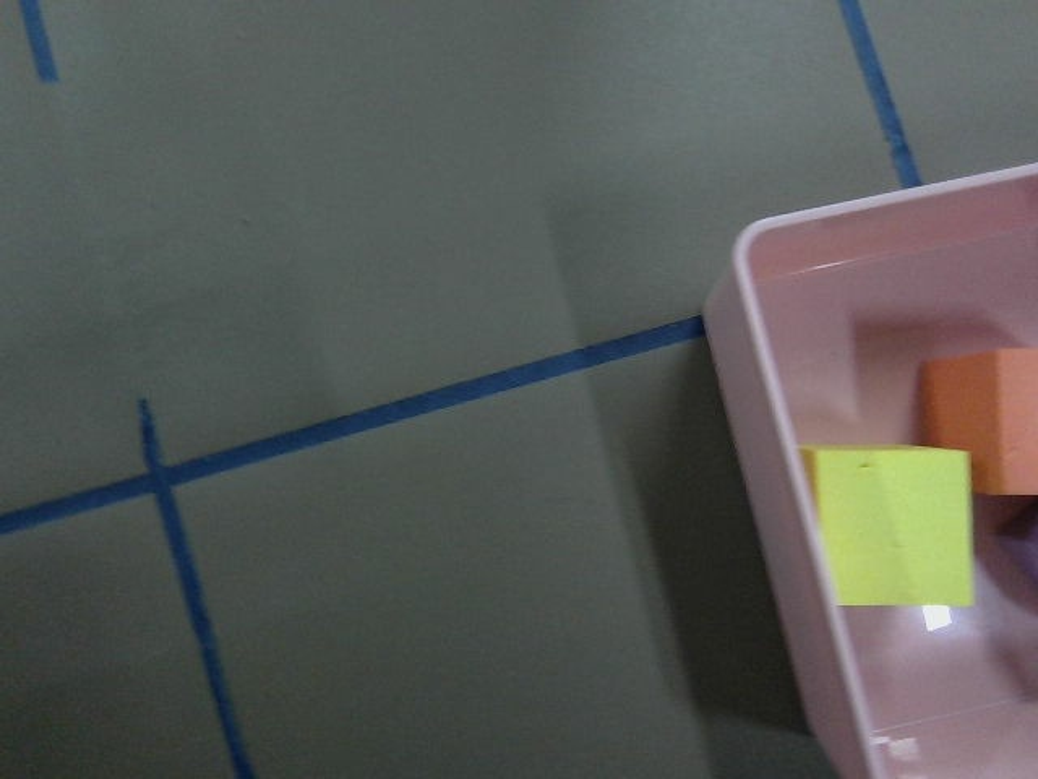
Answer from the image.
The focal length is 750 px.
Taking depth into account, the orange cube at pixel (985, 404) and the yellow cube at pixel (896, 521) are 7.9 centimeters apart.
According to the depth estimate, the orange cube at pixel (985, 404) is 33.6 centimeters from the camera.
